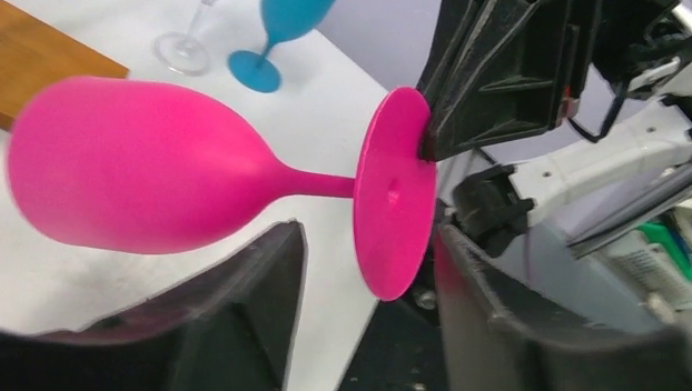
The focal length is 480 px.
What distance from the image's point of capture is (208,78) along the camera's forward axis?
0.59 meters

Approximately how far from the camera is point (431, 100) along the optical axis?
0.20 meters

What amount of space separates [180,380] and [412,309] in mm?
502

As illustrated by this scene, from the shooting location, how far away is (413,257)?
182mm

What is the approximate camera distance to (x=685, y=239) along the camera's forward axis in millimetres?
1010

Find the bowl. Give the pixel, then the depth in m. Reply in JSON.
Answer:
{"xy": [132, 168], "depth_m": 0.160}

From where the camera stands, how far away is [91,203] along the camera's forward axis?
0.553 ft

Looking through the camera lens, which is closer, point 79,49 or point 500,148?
point 79,49

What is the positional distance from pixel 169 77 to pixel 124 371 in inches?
21.84

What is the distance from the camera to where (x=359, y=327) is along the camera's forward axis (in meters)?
0.50

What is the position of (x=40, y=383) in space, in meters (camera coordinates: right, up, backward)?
(-0.027, -0.017, -0.045)

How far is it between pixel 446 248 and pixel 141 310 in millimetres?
68

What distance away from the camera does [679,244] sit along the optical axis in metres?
0.98

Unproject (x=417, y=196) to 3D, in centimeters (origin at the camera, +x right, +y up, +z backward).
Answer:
(2.9, 0.0, -19.0)

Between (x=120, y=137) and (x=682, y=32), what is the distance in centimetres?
34.7

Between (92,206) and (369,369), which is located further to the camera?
(369,369)

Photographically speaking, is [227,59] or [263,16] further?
[227,59]

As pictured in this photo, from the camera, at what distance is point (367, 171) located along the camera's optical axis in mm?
152
